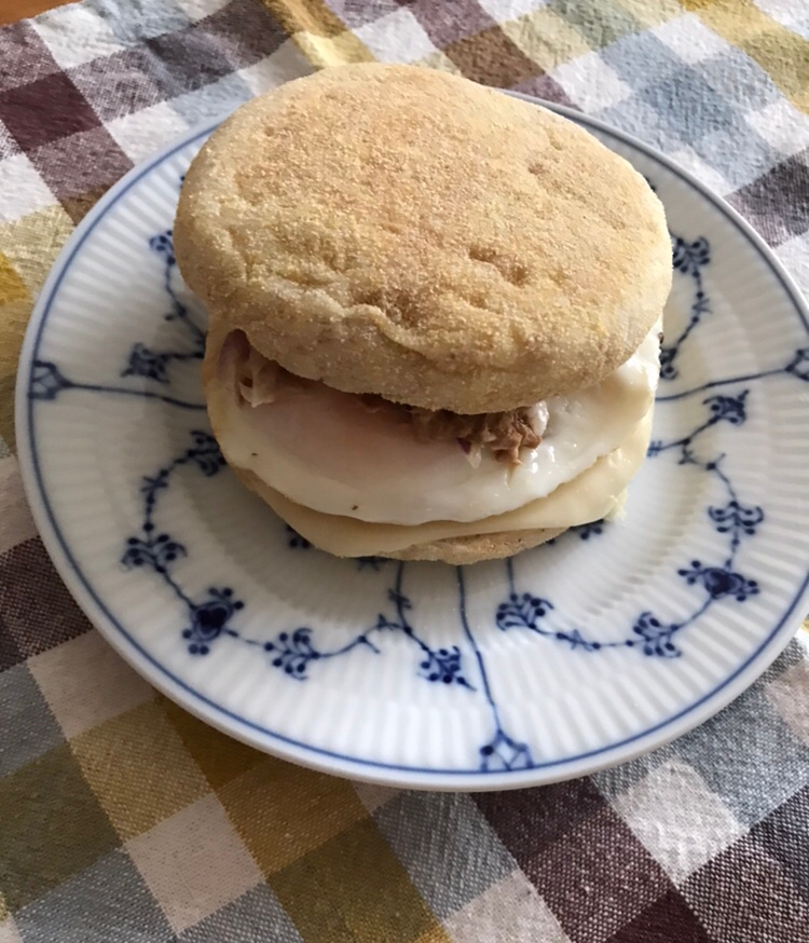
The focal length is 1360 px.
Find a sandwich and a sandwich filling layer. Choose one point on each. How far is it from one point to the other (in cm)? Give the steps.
Sandwich: at (424, 314), depth: about 24.5 cm
Sandwich filling layer: at (425, 447), depth: about 27.3 cm
Difference in the image plane: about 2.3 cm
Depth difference = 27.3 - 24.5 = 2.8 cm
Straight-line distance = sqrt(difference in the image plane^2 + depth difference^2) = sqrt(2.3^2 + 2.8^2) = 3.6 cm
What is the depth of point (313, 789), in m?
0.267
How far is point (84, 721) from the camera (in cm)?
26.9
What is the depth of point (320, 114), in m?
0.268
